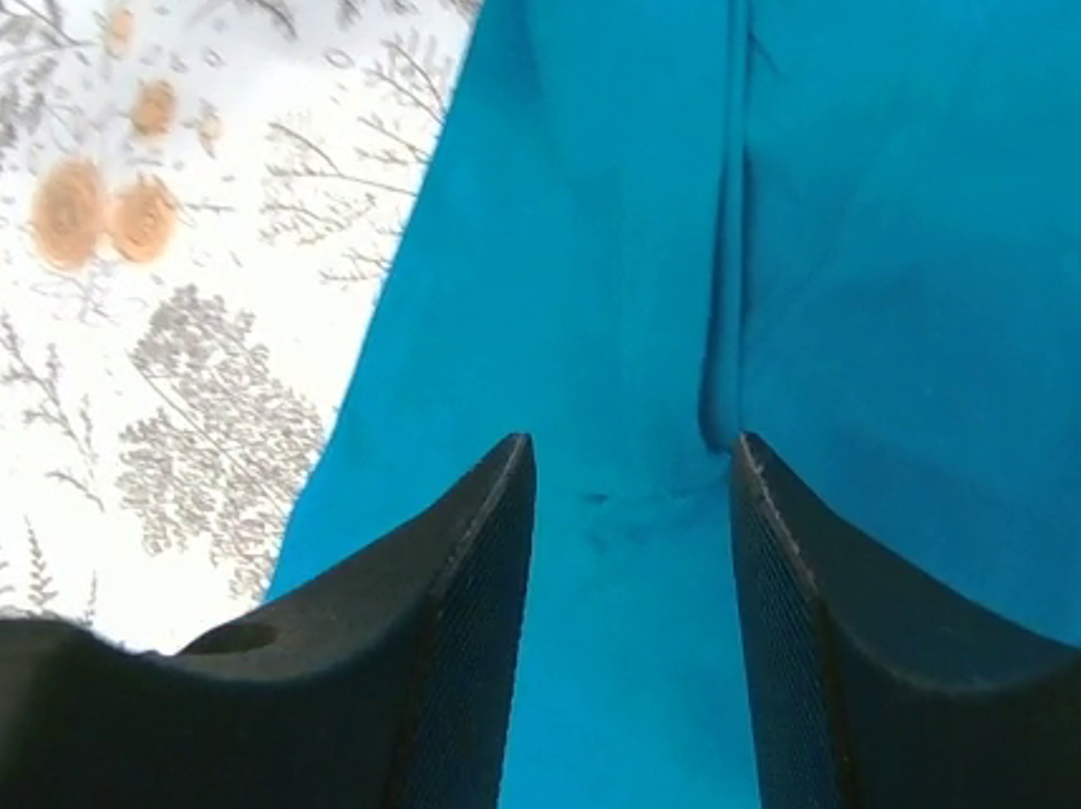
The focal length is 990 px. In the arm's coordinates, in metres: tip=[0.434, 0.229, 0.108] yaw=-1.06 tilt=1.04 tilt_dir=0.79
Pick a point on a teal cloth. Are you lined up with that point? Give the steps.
Teal cloth: pixel (943, 66)
Where the gripper would land if lowered straight down: (801, 448)
Offset right in the image: about 0.036 m
Offset up in the image: about 0.083 m
Image right, in the arm's axes = (cos(yaw), sin(yaw)) = (cos(-1.06), sin(-1.06)) = (0.489, -0.872)
Image up, in the arm's axes = (-sin(yaw), cos(yaw)) = (0.872, 0.489)
Move = offset right * image right + offset up * image up = 0.036 * (0.489, -0.872) + 0.083 * (0.872, 0.489) = (0.090, 0.009) m
New position = tip + move = (0.434, 0.229) + (0.090, 0.009) = (0.524, 0.238) m
Length of the move = sqrt(0.090^2 + 0.009^2) = 0.090 m
Lined up (within 0.02 m)? 0.090 >= 0.02, so no
